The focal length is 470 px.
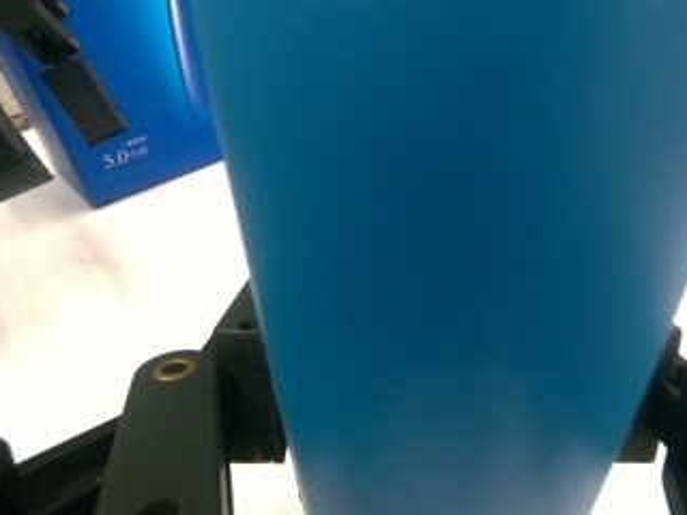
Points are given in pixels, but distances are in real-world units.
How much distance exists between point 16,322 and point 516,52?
354 millimetres

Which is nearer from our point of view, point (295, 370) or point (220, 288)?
point (295, 370)

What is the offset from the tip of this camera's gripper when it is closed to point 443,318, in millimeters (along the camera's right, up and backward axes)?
(-7, 0, 60)

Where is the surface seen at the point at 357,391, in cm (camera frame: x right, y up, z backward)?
(0.2, -1.7, -6.0)

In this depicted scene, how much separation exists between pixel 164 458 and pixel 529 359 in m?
0.045

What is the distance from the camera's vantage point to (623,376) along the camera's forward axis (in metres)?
0.059

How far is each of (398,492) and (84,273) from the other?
33.2 cm

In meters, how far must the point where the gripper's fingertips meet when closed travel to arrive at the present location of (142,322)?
0.231

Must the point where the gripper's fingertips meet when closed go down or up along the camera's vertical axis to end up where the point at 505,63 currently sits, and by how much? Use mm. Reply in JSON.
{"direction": "up", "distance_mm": 22}

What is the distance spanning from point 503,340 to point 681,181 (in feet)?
0.079

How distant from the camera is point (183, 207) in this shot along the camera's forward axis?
1.310 ft

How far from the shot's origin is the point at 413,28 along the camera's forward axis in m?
0.037

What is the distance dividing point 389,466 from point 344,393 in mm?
15

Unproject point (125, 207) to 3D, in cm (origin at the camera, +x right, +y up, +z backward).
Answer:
(-18.4, 4.3, -41.0)

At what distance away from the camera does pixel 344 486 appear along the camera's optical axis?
7.2 cm

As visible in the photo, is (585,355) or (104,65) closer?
(585,355)

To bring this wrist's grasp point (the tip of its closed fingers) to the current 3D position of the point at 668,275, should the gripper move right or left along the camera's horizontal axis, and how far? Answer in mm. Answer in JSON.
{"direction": "right", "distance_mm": 20}

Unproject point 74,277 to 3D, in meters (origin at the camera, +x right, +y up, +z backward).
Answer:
(-0.187, -0.014, -0.340)

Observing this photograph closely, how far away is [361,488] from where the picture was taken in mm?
71

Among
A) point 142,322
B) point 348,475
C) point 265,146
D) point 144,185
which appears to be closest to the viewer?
point 265,146

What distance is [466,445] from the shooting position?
62 millimetres

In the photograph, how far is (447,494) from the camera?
0.224 feet

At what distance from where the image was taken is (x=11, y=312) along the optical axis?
1.044ft

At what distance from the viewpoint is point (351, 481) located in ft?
0.232

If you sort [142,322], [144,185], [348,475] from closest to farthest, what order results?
1. [348,475]
2. [142,322]
3. [144,185]

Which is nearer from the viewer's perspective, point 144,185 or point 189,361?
point 189,361
